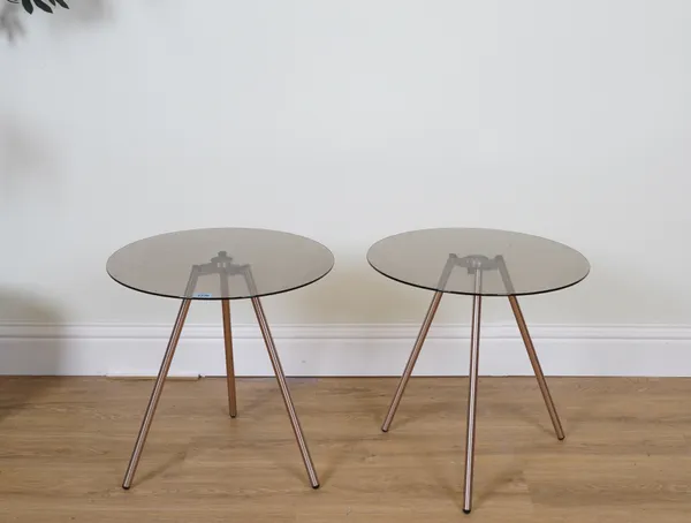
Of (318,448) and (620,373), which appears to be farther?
(620,373)

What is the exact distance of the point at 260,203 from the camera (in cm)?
245

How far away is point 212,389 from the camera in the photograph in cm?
250

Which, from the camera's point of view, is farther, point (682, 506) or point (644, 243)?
point (644, 243)

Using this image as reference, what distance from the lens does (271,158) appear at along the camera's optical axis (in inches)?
95.0

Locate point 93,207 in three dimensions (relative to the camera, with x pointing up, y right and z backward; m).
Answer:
(0.17, -0.78, -2.46)

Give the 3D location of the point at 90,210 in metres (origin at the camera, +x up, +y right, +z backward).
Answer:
(0.16, -0.79, -2.46)

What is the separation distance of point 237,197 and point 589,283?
1143 mm

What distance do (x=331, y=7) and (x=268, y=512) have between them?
1389 millimetres

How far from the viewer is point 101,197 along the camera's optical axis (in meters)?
2.45

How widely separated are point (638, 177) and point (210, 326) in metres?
1.42

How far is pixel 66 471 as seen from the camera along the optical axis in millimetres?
2039

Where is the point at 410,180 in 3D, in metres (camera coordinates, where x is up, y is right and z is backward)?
(0.25, 0.20, -2.44)

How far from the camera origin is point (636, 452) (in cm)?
215

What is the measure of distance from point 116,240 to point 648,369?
176 cm

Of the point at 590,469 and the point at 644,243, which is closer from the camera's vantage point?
the point at 590,469

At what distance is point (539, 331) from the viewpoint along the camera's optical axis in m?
2.57

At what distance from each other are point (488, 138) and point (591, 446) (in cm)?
93

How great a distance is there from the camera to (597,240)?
98.4 inches

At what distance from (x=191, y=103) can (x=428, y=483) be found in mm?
1275

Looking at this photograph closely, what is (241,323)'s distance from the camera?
101 inches
